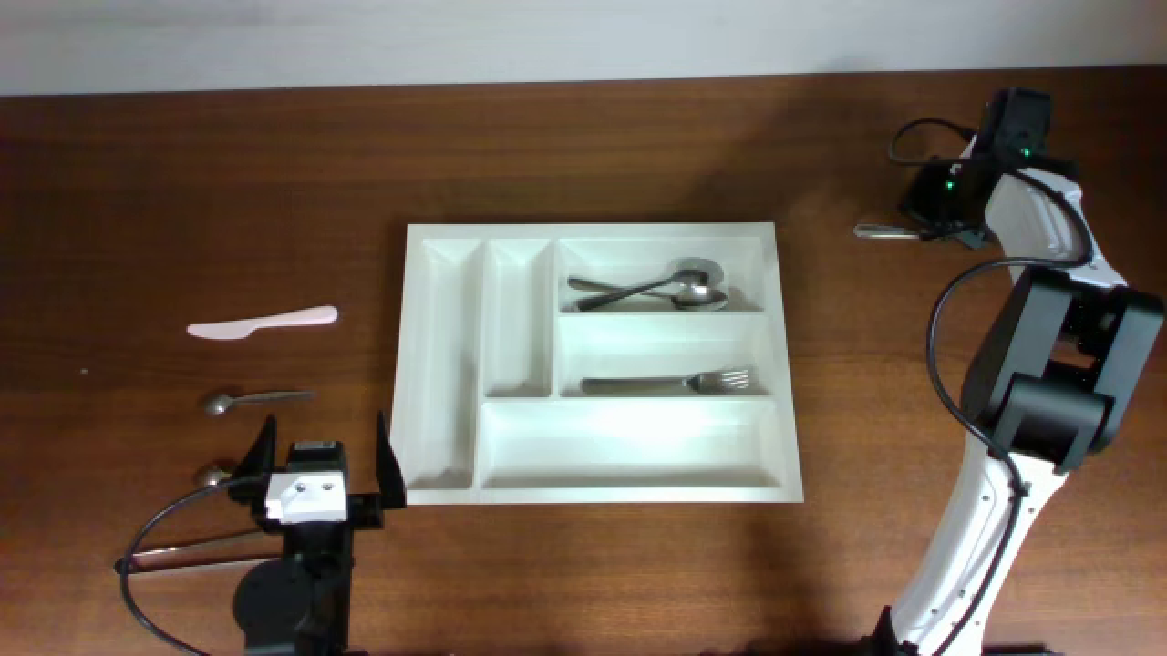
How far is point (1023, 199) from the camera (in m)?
0.698
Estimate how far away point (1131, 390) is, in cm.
58.0
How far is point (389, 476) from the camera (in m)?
0.713
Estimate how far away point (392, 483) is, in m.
0.729
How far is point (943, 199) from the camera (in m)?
0.897
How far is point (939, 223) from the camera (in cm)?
92.8
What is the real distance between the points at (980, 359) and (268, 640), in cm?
56.1
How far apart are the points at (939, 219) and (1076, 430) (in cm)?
38.4
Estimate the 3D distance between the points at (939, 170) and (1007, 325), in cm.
37.7
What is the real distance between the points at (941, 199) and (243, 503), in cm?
76.4
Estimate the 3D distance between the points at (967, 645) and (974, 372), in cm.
22.3
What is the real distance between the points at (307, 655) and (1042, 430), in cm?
55.6
